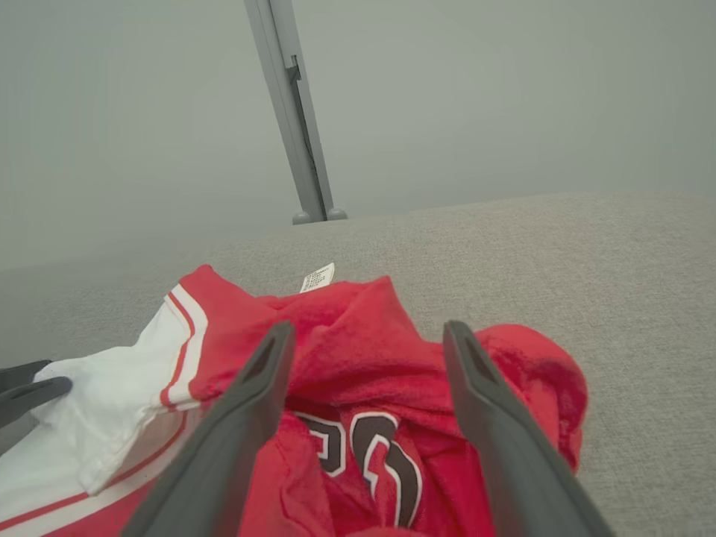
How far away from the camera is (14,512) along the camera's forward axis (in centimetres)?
15.4

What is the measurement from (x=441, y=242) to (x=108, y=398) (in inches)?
10.73

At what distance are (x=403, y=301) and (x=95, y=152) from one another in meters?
0.725

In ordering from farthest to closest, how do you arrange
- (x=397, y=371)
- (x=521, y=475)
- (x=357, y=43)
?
(x=357, y=43) > (x=397, y=371) > (x=521, y=475)

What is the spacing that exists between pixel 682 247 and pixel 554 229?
95mm

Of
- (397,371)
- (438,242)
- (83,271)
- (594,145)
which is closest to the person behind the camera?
(397,371)

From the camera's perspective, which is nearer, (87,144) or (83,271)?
(83,271)

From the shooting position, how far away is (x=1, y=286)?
41.7 cm

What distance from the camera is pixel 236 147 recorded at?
691 mm

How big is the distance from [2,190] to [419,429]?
98.9cm

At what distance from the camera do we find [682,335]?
0.209 meters

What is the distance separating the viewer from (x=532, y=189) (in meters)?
0.703

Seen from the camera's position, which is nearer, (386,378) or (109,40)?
(386,378)

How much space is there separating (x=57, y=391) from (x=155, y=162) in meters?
0.609

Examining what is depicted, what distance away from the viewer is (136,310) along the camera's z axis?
12.06 inches

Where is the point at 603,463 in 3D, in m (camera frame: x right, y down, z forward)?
(0.112, 0.089, 0.157)

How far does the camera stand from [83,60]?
617 mm

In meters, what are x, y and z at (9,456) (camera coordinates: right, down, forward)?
(-0.188, 0.101, 0.184)

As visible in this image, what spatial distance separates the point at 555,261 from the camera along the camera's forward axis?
28.7 cm

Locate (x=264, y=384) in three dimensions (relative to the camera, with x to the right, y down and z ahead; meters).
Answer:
(-0.021, 0.026, 0.080)

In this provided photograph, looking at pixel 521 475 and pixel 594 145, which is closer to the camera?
pixel 521 475

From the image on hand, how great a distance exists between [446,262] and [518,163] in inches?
18.64

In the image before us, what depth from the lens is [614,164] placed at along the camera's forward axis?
670 mm
